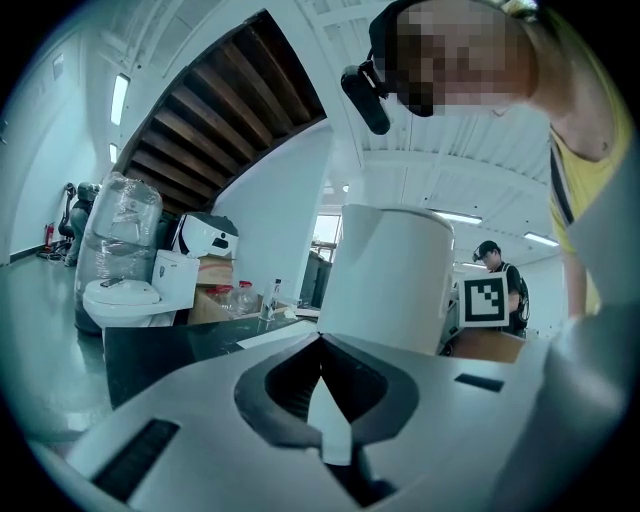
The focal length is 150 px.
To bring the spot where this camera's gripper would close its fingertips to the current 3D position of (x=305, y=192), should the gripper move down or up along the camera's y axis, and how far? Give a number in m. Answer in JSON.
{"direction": "up", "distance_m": 0.670}

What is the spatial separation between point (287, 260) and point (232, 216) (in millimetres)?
1105

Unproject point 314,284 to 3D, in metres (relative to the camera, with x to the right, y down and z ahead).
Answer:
(-0.048, 0.363, 1.942)

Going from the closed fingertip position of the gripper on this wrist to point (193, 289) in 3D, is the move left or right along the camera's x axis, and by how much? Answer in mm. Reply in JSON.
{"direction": "left", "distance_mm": 849}

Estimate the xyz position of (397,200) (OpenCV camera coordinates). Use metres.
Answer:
(1.674, -1.189, 2.865)

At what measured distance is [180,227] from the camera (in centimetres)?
108.9

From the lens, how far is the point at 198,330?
33.7 cm

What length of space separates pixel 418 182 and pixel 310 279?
2.407m

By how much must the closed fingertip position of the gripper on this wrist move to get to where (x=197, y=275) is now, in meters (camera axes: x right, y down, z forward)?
(-0.821, 0.074, 0.746)

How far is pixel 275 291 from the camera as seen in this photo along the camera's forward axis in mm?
560

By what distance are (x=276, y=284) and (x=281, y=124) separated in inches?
70.17

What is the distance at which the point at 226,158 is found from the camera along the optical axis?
1.494m

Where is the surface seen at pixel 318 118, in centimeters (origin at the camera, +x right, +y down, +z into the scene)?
(0.4, -157.3, 135.9)

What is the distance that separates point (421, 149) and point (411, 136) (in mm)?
260

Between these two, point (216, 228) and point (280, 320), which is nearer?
point (280, 320)

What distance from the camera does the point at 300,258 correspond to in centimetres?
124.9

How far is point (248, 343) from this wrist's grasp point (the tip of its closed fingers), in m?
0.401

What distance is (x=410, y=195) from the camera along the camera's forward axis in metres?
2.563

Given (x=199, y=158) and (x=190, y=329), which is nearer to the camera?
(x=190, y=329)

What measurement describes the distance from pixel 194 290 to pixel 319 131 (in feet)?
6.835

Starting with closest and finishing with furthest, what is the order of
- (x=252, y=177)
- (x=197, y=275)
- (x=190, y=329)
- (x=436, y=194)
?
(x=190, y=329) < (x=197, y=275) < (x=252, y=177) < (x=436, y=194)

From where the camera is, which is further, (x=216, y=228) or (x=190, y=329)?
(x=216, y=228)

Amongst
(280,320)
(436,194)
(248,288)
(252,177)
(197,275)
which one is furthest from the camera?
(436,194)

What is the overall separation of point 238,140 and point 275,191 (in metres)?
0.779

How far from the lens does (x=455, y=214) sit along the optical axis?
2.074 metres

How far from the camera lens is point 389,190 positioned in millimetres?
2642

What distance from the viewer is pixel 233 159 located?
157.2 cm
